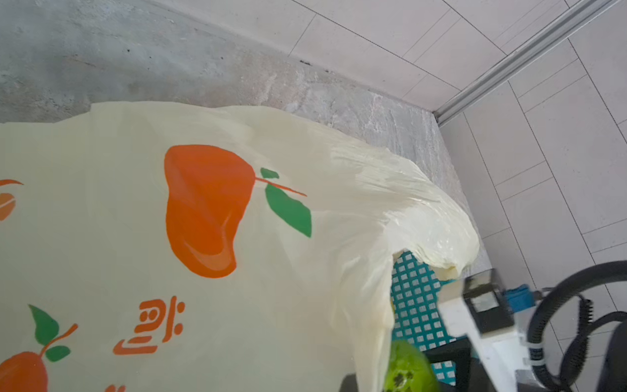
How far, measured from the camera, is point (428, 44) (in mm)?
614

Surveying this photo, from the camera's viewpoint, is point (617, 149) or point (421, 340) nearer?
point (421, 340)

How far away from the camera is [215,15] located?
487mm

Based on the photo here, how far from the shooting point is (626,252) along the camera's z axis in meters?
0.555

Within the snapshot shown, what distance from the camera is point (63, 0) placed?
1.200 feet

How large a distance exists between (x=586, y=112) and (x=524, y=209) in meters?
0.227

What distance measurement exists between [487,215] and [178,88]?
714 millimetres

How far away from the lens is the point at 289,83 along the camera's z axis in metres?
0.513

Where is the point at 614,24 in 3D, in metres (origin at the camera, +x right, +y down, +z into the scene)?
(0.597, -0.319, 0.584)

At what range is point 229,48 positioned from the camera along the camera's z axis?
0.470 m

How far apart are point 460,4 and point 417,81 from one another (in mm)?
171

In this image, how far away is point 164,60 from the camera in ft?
1.329

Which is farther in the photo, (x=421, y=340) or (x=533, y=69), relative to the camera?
(x=533, y=69)

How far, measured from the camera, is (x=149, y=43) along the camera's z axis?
40.2 cm

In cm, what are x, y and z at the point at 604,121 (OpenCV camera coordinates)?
(58.4, -13.8, 59.1)

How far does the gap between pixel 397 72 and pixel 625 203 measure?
1.649ft

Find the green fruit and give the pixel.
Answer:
(411, 380)

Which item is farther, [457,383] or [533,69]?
[533,69]
